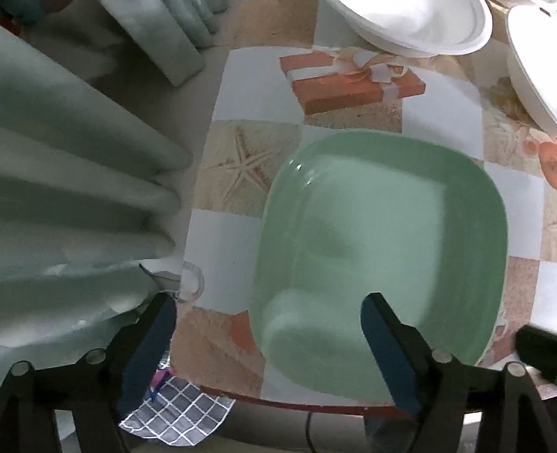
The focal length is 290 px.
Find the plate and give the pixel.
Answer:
[379, 259]

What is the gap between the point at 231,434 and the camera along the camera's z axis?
716 millimetres

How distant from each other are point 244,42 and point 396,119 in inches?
6.14

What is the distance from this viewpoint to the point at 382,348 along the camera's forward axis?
0.088 metres

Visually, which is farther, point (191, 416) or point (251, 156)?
point (191, 416)

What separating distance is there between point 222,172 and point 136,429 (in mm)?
671

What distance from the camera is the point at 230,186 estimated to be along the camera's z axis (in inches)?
8.85

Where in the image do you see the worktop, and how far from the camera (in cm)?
[337, 108], 22.0 cm

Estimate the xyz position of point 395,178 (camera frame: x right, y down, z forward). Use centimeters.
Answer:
(9.0, -3.6, 20.9)

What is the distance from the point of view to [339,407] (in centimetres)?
19.7

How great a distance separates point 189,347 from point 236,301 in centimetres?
6.2

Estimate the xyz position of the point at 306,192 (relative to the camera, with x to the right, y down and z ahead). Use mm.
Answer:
(21, -25, 216)

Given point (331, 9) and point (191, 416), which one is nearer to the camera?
point (331, 9)

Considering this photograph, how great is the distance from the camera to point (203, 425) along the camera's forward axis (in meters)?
0.554

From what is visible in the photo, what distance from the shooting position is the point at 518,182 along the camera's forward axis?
0.652 feet

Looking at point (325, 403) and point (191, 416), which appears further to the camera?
point (191, 416)

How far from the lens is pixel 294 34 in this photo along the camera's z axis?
0.752ft

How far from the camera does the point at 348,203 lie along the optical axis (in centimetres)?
21.3

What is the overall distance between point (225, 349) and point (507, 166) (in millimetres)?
294
